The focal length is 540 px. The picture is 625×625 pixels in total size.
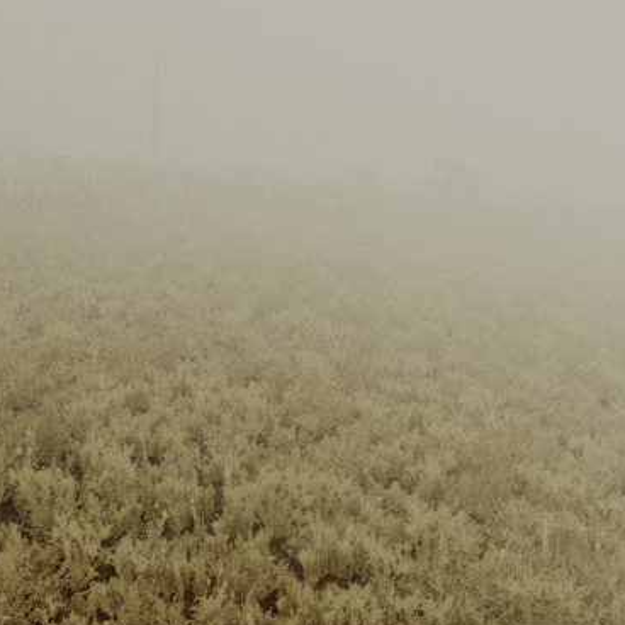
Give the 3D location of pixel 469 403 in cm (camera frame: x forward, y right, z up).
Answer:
(805, 214, -120)

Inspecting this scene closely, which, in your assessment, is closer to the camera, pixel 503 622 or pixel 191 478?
pixel 503 622

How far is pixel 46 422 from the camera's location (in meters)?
6.19

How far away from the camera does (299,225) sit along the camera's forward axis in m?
21.8

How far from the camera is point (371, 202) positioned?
24572mm

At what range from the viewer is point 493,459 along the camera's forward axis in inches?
299

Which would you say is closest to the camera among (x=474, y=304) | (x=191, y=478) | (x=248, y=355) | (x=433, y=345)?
(x=191, y=478)

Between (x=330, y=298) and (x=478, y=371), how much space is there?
3778mm

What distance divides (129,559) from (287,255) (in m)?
12.5

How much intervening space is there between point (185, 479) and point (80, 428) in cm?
180

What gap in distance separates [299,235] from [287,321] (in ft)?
30.9

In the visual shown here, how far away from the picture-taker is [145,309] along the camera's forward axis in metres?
10.6

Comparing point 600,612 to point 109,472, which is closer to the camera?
point 600,612

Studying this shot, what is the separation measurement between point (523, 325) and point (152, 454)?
8.00 meters

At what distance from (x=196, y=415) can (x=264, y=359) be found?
1668 mm

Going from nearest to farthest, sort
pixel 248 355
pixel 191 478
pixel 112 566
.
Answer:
pixel 112 566 → pixel 191 478 → pixel 248 355

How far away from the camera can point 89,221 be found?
18782 millimetres

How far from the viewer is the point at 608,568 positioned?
19.2 feet

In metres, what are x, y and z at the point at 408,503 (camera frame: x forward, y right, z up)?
(6.29, 0.99, -1.99)

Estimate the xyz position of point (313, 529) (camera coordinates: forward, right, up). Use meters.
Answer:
(5.39, -0.02, -1.97)

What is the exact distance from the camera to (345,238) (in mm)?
19791

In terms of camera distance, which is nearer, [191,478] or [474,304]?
[191,478]

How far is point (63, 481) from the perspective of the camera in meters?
5.23
